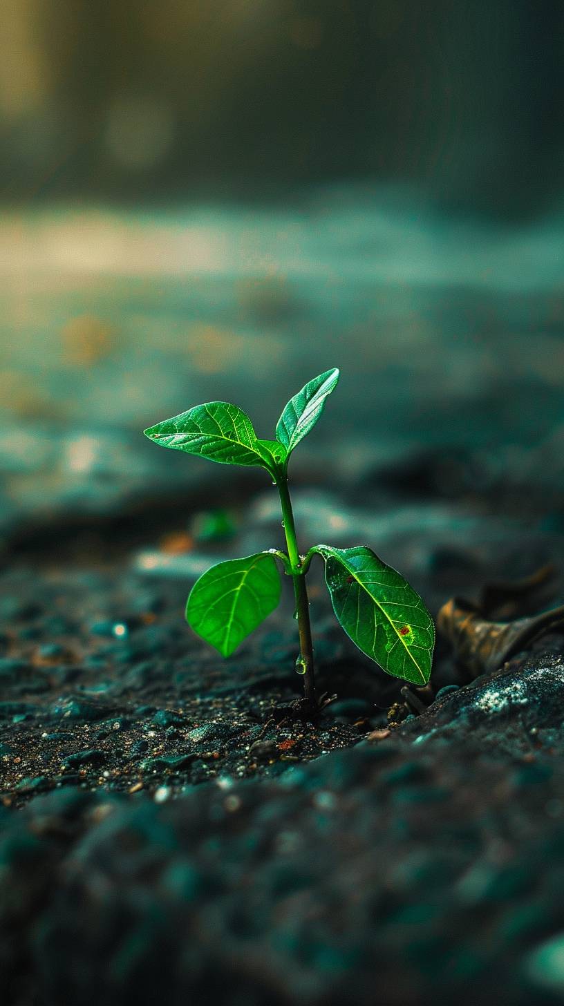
So how far away from us is the large green leaf @ (x=380, y=611) in this picture (inches)? Format: JSON Answer: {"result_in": 10.0}
Estimate the distance between the camera and the plant stem @ (x=298, y=593). (Unit: inches) Format: JSON Answer: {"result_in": 10.5}
Do you think point (x=412, y=795) or point (x=224, y=584) is closer to the camera? Format: JSON Answer: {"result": "point (x=412, y=795)"}
Tell me which of point (x=547, y=691) and point (x=540, y=837) is more distant from the lens. Format: JSON Answer: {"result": "point (x=547, y=691)"}
Give the 3D distance separating the plant stem @ (x=298, y=593) and the large green leaf @ (x=380, y=611). (Unit: inches) Format: JSON Answer: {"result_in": 0.9}
Q: distance between point (x=224, y=584) and point (x=547, y=691) (inches)? Format: JSON Answer: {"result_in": 3.0}
